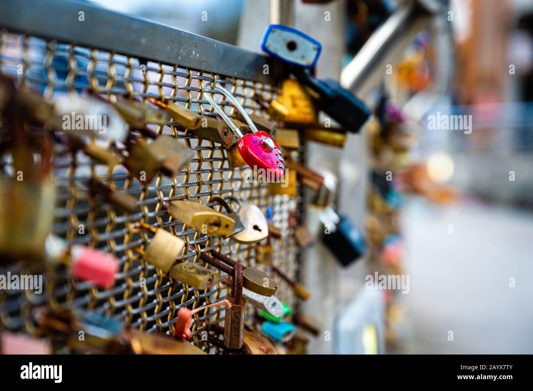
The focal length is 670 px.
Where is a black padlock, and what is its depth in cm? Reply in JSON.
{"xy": [337, 101], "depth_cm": 54.8}
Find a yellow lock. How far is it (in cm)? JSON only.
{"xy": [201, 217], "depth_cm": 40.6}
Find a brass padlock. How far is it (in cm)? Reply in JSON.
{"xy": [235, 312], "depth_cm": 44.0}
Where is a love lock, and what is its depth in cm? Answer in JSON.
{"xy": [252, 142], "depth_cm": 43.7}
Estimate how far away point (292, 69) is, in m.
0.54
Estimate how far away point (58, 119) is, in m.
0.35
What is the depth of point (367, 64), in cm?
71.9
